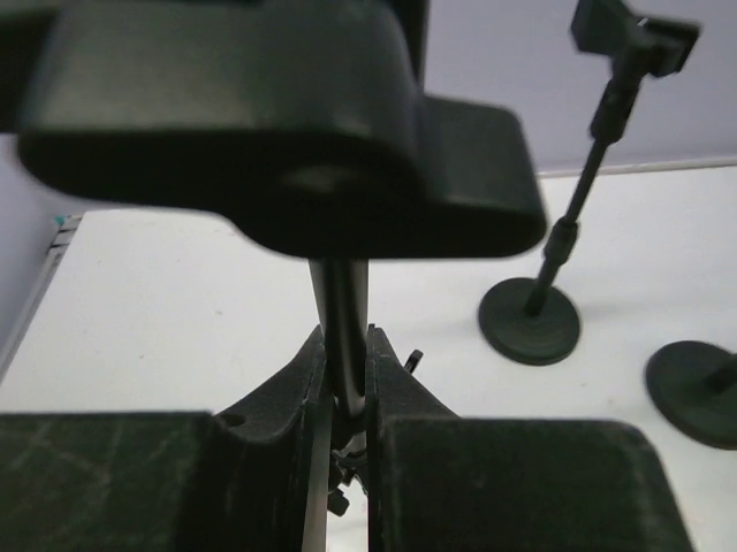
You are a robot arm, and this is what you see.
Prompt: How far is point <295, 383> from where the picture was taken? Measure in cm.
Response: Roughly 9.5 cm.

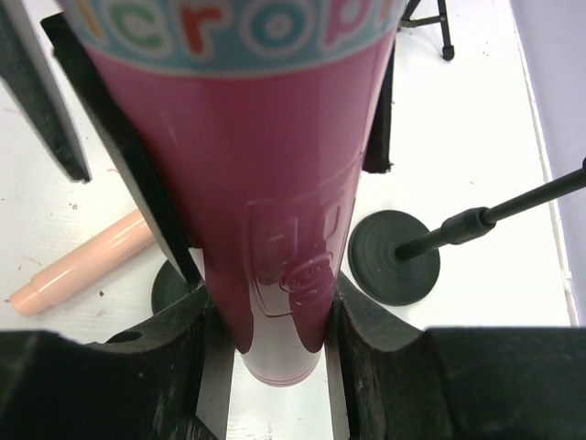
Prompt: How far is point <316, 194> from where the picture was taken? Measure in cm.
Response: Roughly 6.9 cm.

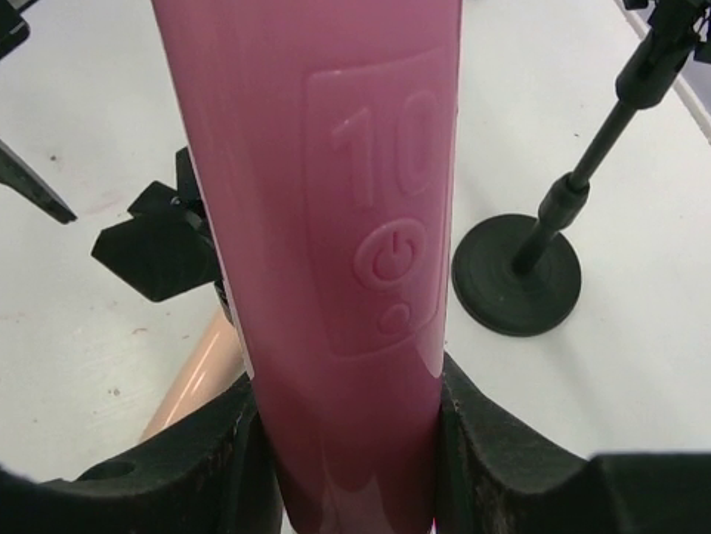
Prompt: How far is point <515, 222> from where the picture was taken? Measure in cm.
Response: Roughly 50.1 cm.

